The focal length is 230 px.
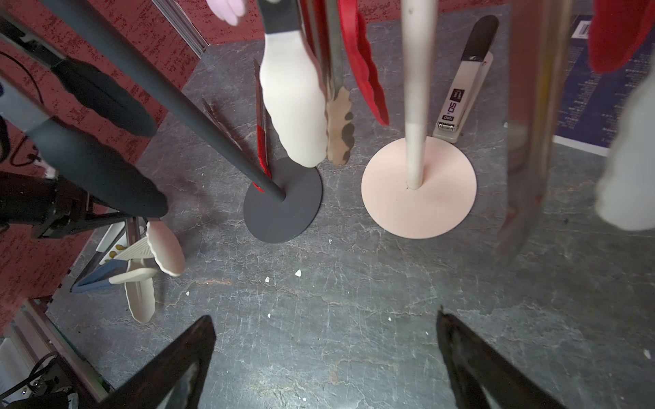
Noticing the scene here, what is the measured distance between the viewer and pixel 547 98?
6.4 cm

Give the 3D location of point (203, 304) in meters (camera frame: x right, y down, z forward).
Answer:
(-0.180, 0.147, 0.347)

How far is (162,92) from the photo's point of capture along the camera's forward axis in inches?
7.56

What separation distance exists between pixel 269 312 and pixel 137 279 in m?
0.19

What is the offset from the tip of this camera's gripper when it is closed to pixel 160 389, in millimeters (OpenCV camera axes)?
(-48, 1, -28)

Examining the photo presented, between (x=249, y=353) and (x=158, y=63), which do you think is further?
(x=158, y=63)

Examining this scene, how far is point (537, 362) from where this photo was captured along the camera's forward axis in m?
0.21

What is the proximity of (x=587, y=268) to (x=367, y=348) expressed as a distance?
0.748 feet

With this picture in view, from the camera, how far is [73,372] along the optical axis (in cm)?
37.7

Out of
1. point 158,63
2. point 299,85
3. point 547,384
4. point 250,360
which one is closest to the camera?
point 299,85

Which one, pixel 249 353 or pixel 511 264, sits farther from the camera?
pixel 249 353

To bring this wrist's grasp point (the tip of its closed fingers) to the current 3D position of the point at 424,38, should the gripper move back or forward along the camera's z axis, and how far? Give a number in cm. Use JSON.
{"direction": "forward", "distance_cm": 3.4}

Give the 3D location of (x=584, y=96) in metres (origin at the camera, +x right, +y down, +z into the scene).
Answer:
(0.306, -0.113, 0.269)

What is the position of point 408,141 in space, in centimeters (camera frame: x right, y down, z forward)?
(8.2, -5.2, 22.0)

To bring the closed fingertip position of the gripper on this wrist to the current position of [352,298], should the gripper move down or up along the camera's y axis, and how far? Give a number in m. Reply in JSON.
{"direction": "down", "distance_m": 0.061}

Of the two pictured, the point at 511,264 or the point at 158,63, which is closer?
the point at 511,264

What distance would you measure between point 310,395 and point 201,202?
0.34m

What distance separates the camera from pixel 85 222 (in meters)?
0.31

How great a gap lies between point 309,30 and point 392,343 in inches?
10.79

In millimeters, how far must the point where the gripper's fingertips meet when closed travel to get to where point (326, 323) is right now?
206

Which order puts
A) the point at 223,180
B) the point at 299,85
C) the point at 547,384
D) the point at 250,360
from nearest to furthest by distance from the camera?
the point at 299,85 < the point at 547,384 < the point at 250,360 < the point at 223,180

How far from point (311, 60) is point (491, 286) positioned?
0.876 ft

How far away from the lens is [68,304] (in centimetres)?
44.8

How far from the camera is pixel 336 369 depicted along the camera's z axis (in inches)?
10.16

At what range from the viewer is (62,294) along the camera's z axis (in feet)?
1.53

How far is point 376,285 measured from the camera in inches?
10.92

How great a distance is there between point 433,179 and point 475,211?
0.194 feet
